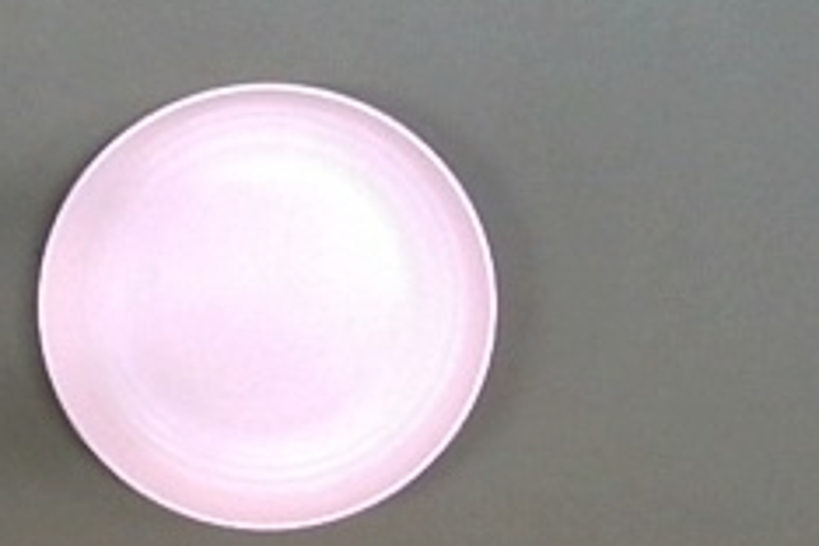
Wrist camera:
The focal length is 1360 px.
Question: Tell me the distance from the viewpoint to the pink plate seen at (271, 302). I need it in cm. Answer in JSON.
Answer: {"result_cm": 59.8}

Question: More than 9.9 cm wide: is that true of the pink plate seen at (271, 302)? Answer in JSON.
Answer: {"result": true}

